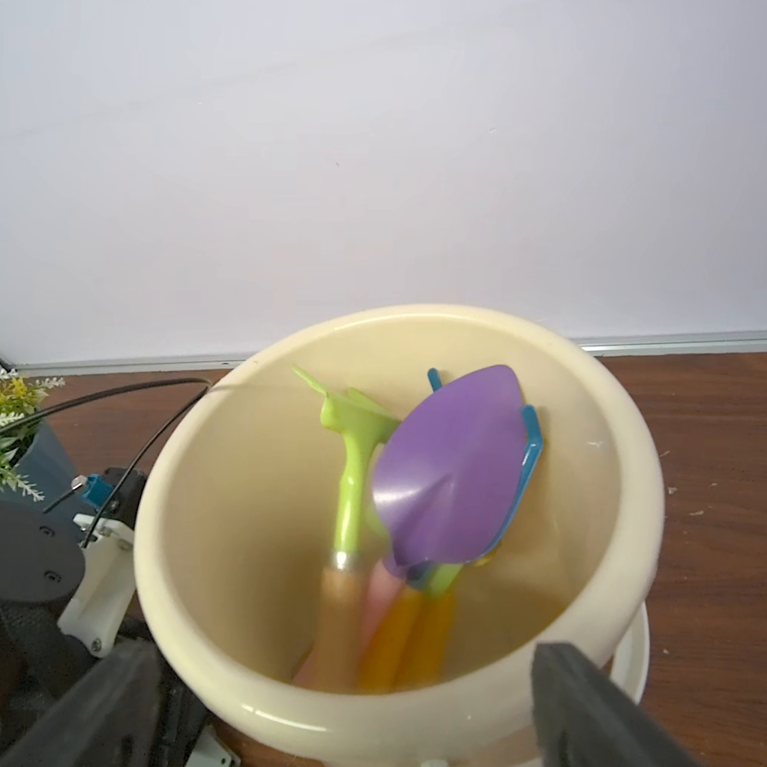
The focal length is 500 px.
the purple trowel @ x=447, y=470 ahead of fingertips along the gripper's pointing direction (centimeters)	16
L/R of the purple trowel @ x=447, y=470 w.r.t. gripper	right
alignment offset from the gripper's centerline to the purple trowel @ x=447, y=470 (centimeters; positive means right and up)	[6, -7]
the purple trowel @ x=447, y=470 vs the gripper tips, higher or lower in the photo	higher
